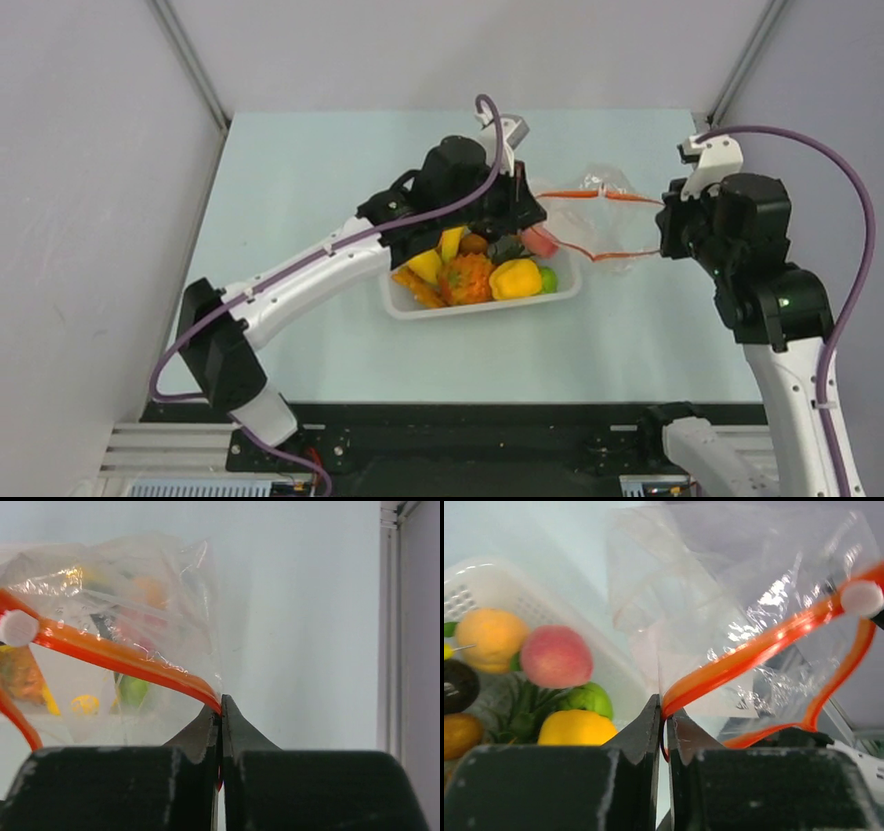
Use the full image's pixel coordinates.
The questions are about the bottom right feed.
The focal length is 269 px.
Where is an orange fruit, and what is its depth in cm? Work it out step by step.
Pixel: (485, 638)
Endpoints: (473, 667), (502, 610)
Span in pixels = √((502 - 473)² + (667 - 610)²) = 64 px
Physical span ≈ 7.0 cm
Distance = focal length × physical span / span in pixels = 269 × 7.0 / 64 = 29.4 cm
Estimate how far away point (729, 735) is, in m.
0.516
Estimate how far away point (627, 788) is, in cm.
4.9
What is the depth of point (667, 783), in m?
0.433
